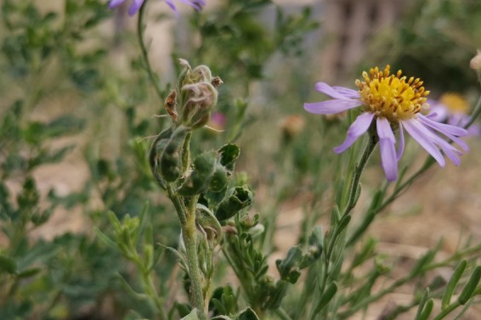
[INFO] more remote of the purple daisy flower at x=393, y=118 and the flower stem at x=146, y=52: the flower stem
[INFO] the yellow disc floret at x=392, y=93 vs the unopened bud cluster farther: the yellow disc floret
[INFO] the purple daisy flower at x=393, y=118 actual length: 3.1 cm
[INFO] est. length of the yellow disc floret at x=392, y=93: 1.4 cm
